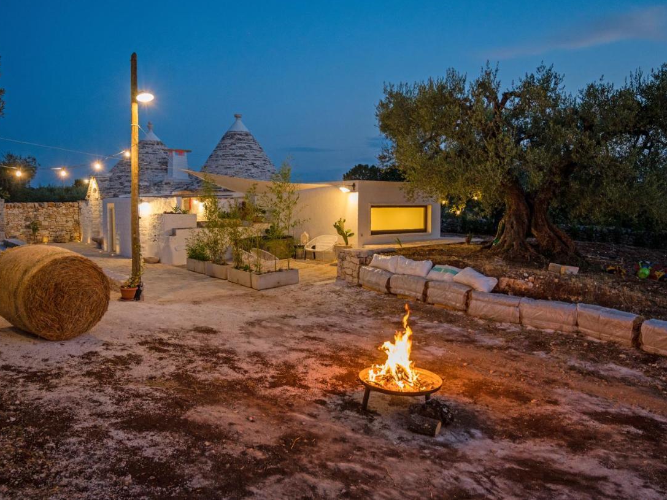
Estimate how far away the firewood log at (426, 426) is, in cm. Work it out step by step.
Edge pixels: (407, 421), (440, 429)
True span ≈ 31.3 cm
Apparent span = √((440 − 407)² + (429 − 421)²) = 34 px
Focal length ≈ 470 px
Depth = focal length × true span ÷ apparent span = 470 × 31.3 ÷ 34 = 432.7 cm
